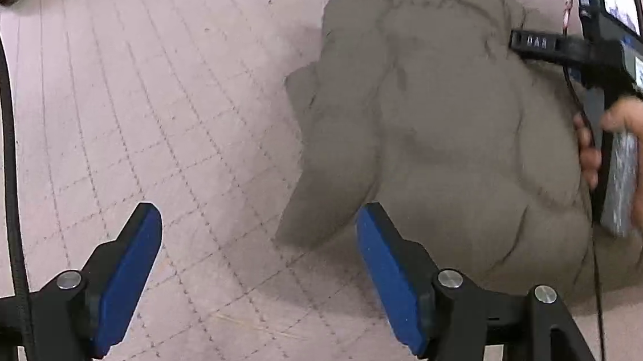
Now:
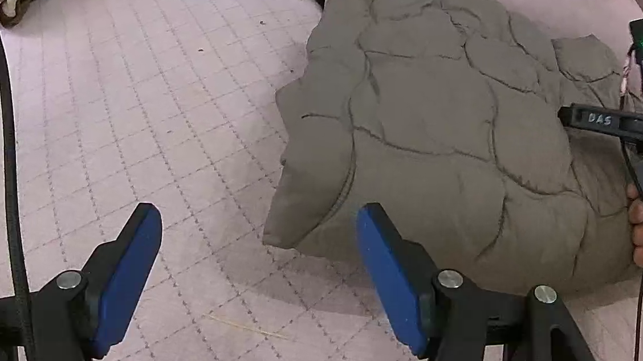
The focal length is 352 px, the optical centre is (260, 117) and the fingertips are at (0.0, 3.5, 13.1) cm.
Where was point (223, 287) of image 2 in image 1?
[230, 285]
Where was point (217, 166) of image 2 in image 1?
[224, 155]
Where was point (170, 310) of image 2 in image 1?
[176, 308]
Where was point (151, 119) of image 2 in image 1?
[154, 104]
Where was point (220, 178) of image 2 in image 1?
[227, 168]
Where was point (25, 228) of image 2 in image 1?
[25, 223]
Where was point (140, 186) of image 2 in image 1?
[144, 176]
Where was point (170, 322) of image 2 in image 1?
[175, 321]
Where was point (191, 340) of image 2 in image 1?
[197, 339]
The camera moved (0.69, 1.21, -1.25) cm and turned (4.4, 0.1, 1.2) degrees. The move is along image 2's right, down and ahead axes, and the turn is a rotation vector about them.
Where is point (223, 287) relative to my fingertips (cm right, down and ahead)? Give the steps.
Match in image 1: (230, 285)
Lens distortion: large, but it mostly cancels out here
With the camera's turn undone = (230, 285) rotated by (-4.4, -0.1, -1.2) degrees = (232, 320)
Shift in y = 320 - 287 = 33 px
Pixels from centre = 320 - 117 = 203 px
Depth = (focal length * move down - pixels from centre * move ahead) / shift = (352 * 1.21 - 203 * (-1.25)) / 33 = (425.92 - (-253.75)) / 33 = 679.67 / 33 = 20.6 cm
Right of the camera ~ -2.4 cm
Down from the camera ~ 11.0 cm
From the fingertips = (right, down, depth) - fingertips = (-2.4, 11.0, 20.6) - (0.0, 3.5, 13.1) = (-2.4, 7.5, 7.5) cm
Between the fingers? no
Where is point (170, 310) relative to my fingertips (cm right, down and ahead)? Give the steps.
Match in image 1: (176, 308)
Lens distortion: large, but it mostly cancels out here
With the camera's turn undone = (176, 308) rotated by (-4.4, -0.1, -1.2) degrees = (176, 347)
Shift in y = 347 - 310 = 37 px
Pixels from centre = 347 - 117 = 230 px
Depth = (focal length * move down - pixels from centre * move ahead) / shift = (352 * 1.21 - 230 * (-1.25)) / 37 = (425.92 - (-287.5)) / 37 = 713.42 / 37 = 19.3 cm
Right of the camera ~ -5.7 cm
Down from the camera ~ 12.2 cm
From the fingertips = (right, down, depth) - fingertips = (-5.7, 12.2, 19.3) - (0.0, 3.5, 13.1) = (-5.7, 8.7, 6.2) cm
Between the fingers? no
